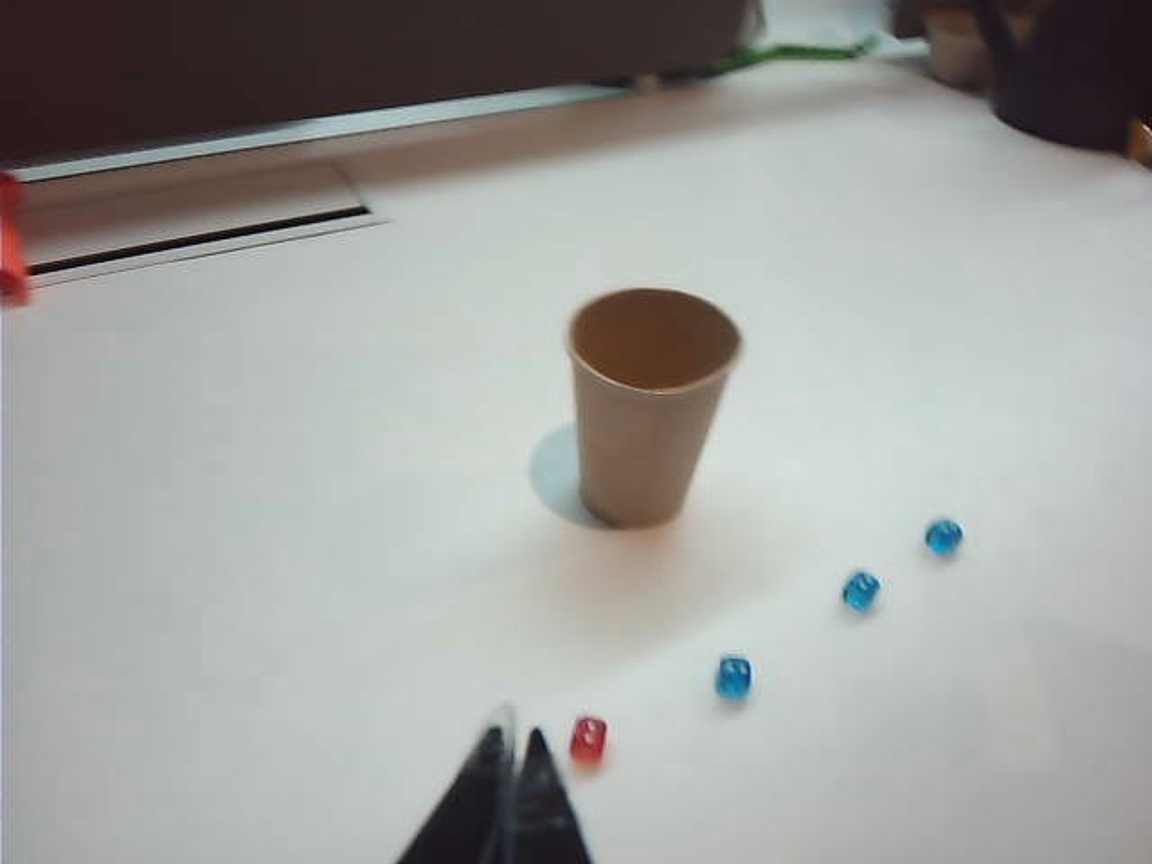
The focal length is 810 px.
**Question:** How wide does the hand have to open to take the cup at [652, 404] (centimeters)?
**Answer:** 6.1 cm

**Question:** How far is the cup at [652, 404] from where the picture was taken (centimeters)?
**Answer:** 31.0 cm

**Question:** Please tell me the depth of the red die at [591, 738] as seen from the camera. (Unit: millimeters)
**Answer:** 287 mm

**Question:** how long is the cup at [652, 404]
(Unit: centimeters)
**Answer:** 10.8 cm

